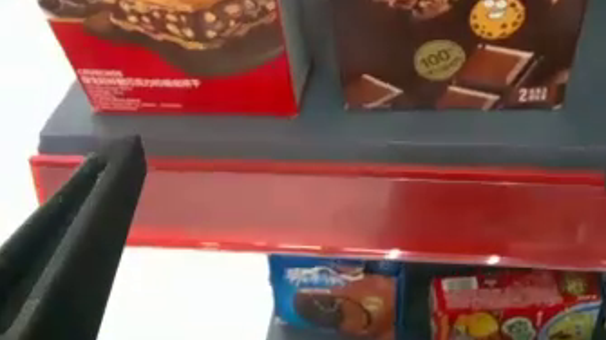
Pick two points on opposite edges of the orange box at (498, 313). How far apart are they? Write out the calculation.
Actual size ≈ 14.9 cm
Endpoints: (433, 316), (599, 310)
Size in pixels = sqrt((599 - 433)^2 + (316 - 310)^2) = 166 px
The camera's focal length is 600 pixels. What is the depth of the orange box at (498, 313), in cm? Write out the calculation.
Depth = focal length * actual size / size in pixels = 600 * 14.9 / 166 = 53.9 cm
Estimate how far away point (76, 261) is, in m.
0.10
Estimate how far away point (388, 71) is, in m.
0.23
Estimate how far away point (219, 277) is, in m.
1.24
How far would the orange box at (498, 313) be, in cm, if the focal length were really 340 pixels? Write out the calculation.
Depth = focal length * actual size / size in pixels = 340 * 14.9 / 166 = 30.5 cm
